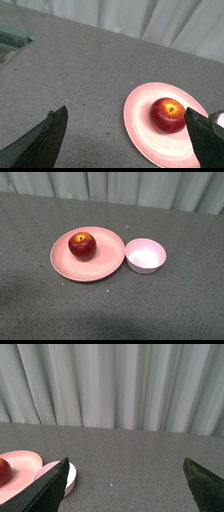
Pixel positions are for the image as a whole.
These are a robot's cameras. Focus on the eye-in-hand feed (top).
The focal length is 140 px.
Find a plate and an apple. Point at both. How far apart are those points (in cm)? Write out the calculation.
Plate: pixel (140, 132), depth ≈ 32.7 cm
Apple: pixel (167, 115), depth ≈ 28.8 cm
Offset in the image plane ≈ 7.0 cm
Depth offset = 32.7 - 28.8 = 3.9 cm
Straight-line distance = √(offset in the image plane² + depth offset²) = √(7.0² + 3.9²) = 8.0 cm
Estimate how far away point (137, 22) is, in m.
0.556
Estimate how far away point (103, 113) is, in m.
0.350
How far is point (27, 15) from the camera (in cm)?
61.0
